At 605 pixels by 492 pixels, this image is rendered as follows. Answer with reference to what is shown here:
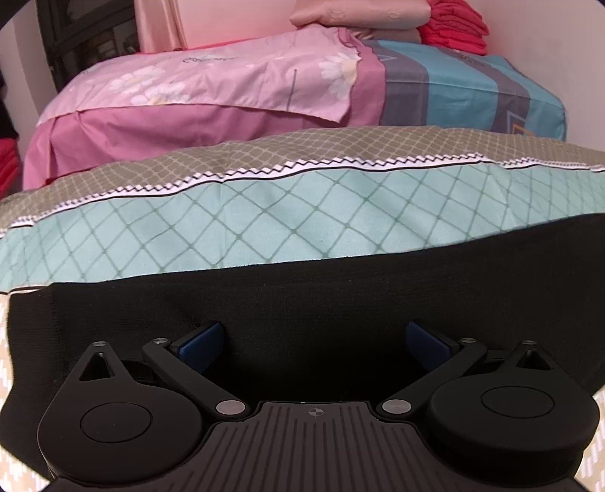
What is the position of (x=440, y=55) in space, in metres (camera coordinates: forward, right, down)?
(0.678, 0.418, -0.659)

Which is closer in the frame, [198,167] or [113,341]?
[113,341]

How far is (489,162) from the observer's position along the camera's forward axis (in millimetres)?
222

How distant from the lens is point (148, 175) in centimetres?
21.3

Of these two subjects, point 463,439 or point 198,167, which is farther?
point 198,167

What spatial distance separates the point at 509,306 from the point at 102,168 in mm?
382

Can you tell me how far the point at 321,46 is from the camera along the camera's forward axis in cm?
60.4

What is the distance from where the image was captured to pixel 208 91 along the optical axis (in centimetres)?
51.8

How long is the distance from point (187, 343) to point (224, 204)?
11.2 cm

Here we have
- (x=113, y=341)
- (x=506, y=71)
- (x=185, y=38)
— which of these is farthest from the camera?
(x=185, y=38)

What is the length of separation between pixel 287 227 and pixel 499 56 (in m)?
1.349

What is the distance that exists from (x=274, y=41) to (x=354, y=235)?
817 millimetres

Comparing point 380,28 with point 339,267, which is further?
point 380,28

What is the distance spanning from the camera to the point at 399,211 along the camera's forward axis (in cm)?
19.2

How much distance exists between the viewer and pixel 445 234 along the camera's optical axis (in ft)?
0.597

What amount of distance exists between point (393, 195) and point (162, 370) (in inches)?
7.24

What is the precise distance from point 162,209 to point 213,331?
11.9 centimetres

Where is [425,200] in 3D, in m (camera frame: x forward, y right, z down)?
(0.199, 0.085, -0.042)

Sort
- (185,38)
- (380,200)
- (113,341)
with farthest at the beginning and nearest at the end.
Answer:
1. (185,38)
2. (380,200)
3. (113,341)

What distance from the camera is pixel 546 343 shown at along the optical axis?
0.412ft

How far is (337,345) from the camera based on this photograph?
0.440 ft

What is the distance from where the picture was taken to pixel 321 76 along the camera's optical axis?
537mm

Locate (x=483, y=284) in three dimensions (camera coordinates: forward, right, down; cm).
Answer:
(15.2, 10.6, 1.6)
